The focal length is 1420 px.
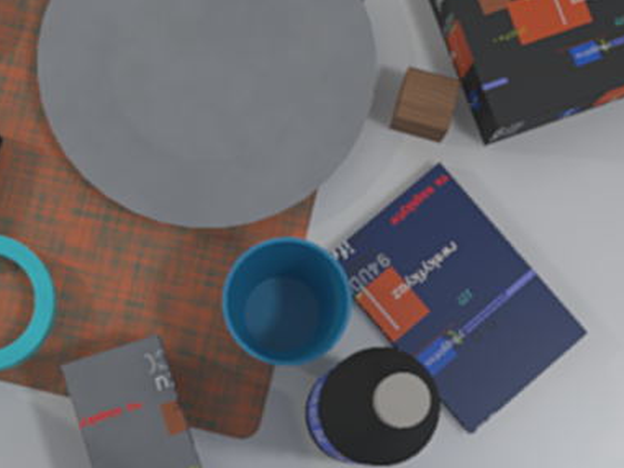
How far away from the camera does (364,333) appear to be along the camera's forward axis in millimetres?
1096

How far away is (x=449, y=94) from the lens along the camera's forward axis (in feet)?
3.561

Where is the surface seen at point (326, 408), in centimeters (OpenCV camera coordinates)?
(0.9, 11.0, 89.4)

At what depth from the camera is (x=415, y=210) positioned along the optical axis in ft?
3.599

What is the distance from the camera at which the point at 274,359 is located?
1000mm

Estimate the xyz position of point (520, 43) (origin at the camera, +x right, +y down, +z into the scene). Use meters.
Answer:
(0.157, -0.144, 1.075)

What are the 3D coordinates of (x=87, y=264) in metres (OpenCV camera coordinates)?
(-0.172, 0.023, 1.091)

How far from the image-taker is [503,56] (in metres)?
1.073

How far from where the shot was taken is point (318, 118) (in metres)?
1.108

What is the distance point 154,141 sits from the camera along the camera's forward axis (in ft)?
3.622

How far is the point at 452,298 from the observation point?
1.088 metres

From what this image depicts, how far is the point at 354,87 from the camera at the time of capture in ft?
3.637
